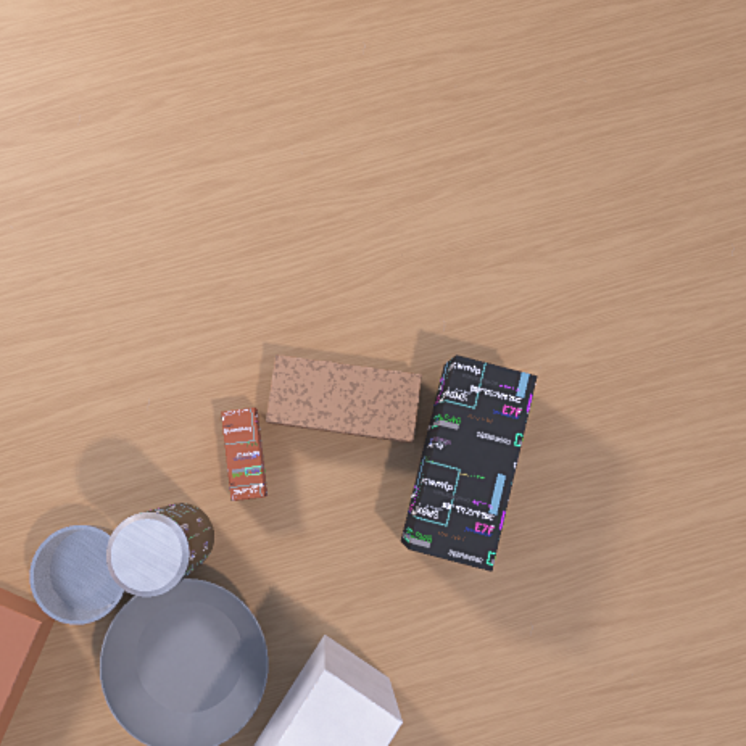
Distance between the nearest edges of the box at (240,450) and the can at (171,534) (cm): 2.4
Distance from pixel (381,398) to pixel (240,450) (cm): 11.5
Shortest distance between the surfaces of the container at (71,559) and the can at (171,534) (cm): 1.1
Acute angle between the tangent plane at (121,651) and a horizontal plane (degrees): 47
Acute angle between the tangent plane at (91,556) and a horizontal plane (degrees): 0
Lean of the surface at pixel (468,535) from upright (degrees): 90
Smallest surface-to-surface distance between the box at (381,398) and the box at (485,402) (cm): 1.2
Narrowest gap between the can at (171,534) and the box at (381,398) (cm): 8.6
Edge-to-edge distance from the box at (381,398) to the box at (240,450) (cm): 0.7
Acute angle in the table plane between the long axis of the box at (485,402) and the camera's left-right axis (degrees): 76
